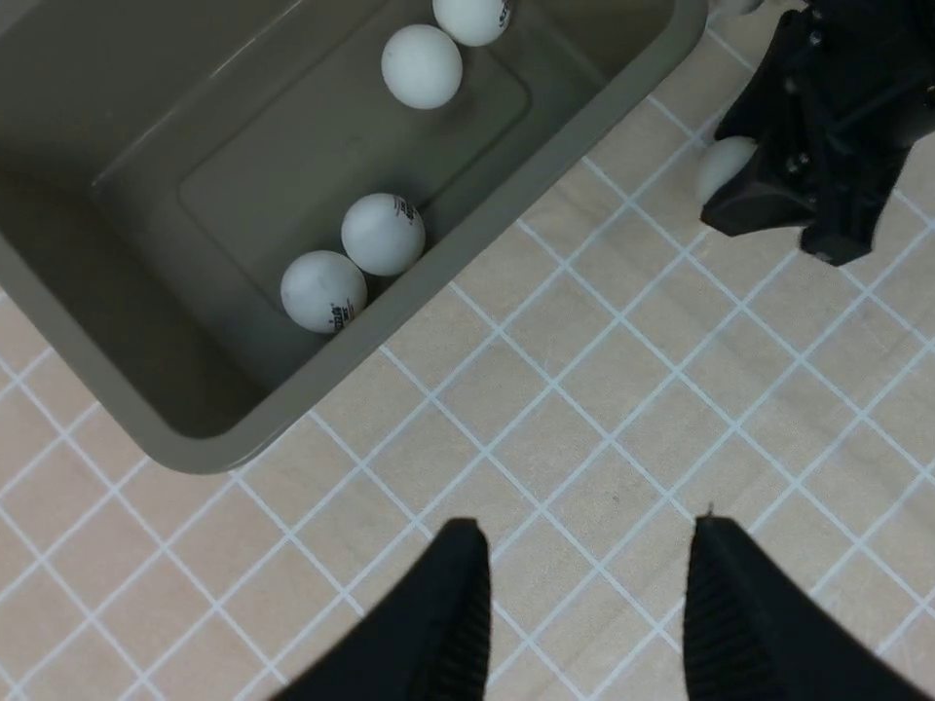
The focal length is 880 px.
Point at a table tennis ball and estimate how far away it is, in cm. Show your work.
Pixel: (420, 52)
Endpoints: (382, 67), (462, 67)
Size in the image = 462 - 382 = 80 px
Actual size ≈ 4.0 cm
Depth = focal length * actual size / size in the image = 880 * 4.0 / 80 = 44.0 cm
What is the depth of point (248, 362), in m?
0.450
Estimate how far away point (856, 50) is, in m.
0.314
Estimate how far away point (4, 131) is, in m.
0.400
